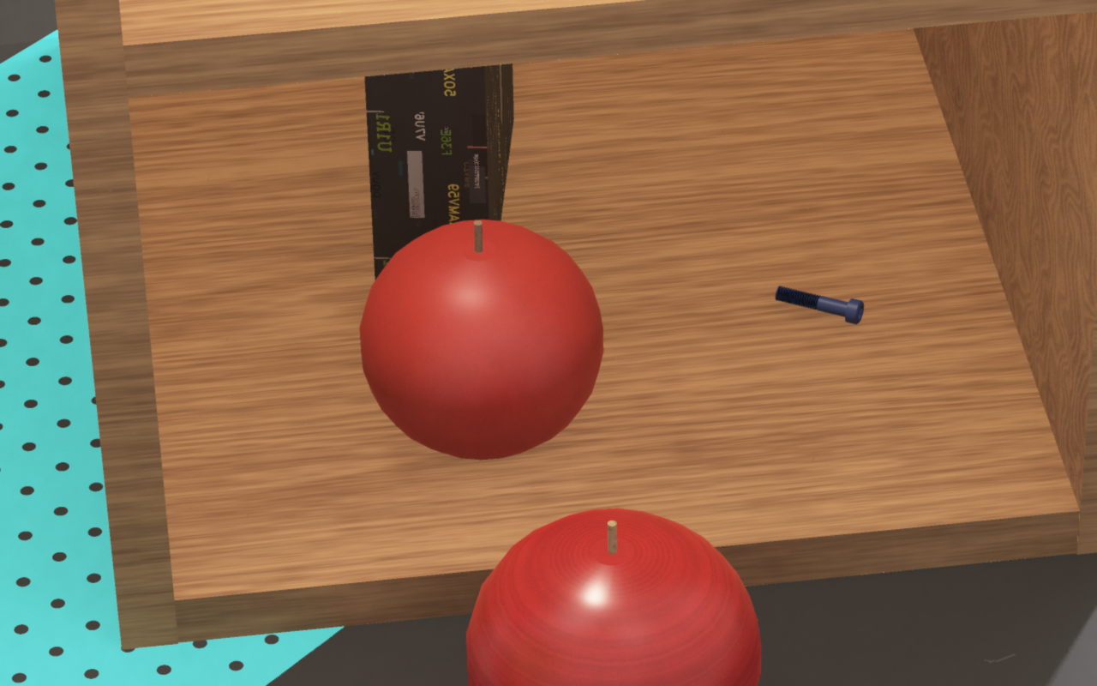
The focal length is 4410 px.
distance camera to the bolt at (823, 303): 1.4 m
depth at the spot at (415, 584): 1.3 m
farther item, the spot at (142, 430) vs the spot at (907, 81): The spot at (907, 81)
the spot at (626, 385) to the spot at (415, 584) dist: 0.1 m
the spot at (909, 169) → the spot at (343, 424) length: 0.2 m
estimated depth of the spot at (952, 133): 1.5 m
